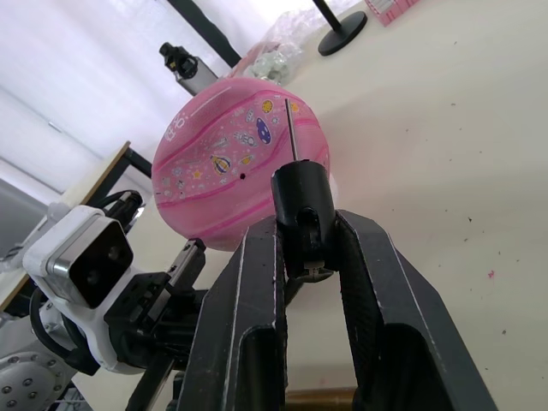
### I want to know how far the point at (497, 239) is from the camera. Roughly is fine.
Depth: 20 cm.

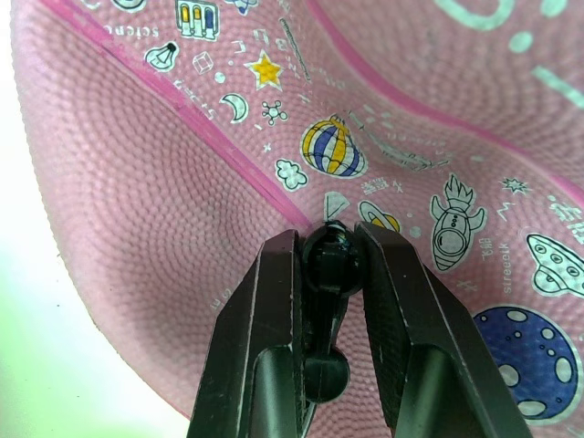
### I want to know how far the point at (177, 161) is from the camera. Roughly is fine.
Depth: 9 cm.

